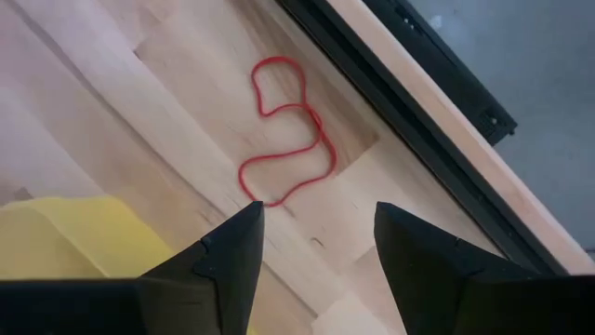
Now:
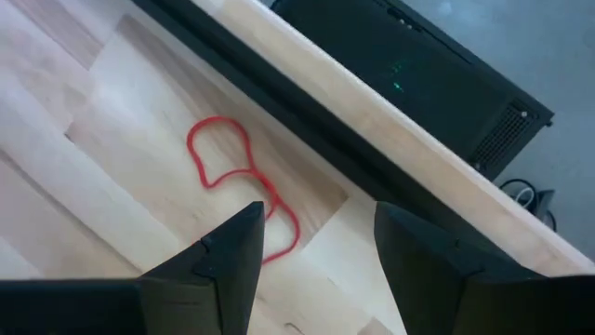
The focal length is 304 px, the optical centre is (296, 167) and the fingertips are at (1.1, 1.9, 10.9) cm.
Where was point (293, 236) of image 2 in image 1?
[329, 166]
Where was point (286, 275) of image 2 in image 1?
[318, 197]
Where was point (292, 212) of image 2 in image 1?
[331, 145]
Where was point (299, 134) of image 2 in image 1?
[355, 78]
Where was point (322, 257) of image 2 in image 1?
[350, 185]
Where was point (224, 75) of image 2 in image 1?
[299, 21]
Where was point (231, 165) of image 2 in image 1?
[287, 99]
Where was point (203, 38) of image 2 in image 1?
out of view
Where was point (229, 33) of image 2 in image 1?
out of view
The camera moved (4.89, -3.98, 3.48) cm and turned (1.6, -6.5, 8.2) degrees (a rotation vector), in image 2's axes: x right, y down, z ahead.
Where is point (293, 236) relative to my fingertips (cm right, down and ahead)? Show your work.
Match in image 1: (329, 166)
Lens distortion: small
Corrected for the turn = (329, 166) rotated by (-1.6, 6.5, -8.2) degrees = (364, 167)
Parallax in x = 364 − 293 = 71 px
Pixels from centre = 364 − 296 = 68 px
Depth = (focal length × move right − pixels from centre × move ahead) / parallax = (304 × 4.89 − 68 × 3.48) / 71 = (1486.56 − 236.64) / 71 = 1249.92 / 71 = 17.6 cm
Right of the camera = (x − centre x) × depth / focal length = (293 − 296) × 17.6 / 304 = -0.2 cm
Down from the camera = (y − centre y) × depth / focal length = (236 − 167) × 17.6 / 304 = 4.0 cm
Offset = (right, down, depth) − fingertips = (-0.2, 4.0, 17.6) − (1.1, 1.9, 10.9) = (-1.3, 2.1, 6.7) cm
If I closed now, would that point be between the fingertips? no
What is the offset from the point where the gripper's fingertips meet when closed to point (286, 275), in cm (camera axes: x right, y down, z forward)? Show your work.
Match in image 1: (318, 197)
Lens distortion: small
Corrected for the turn = (318, 197) rotated by (-1.6, 6.5, -8.2) degrees = (358, 200)
Parallax in y = 200 − 275 = -75 px
Pixels from centre = 200 − 167 = 33 px
Depth = (focal length × move down − pixels from centre × move ahead) / parallax = (304 × (-3.98) − 33 × 3.48) / (-75) = (-1209.92 − 114.84) / (-75) = -1324.76 / (-75) = 17.7 cm
Right of the camera = (x − centre x) × depth / focal length = (286 − 296) × 17.7 / 304 = -0.6 cm
Down from the camera = (y − centre y) × depth / focal length = (275 − 167) × 17.7 / 304 = 6.3 cm
Offset = (right, down, depth) − fingertips = (-0.6, 6.3, 17.7) − (1.1, 1.9, 10.9) = (-1.7, 4.4, 6.8) cm
If I closed now, would that point be between the fingertips? no
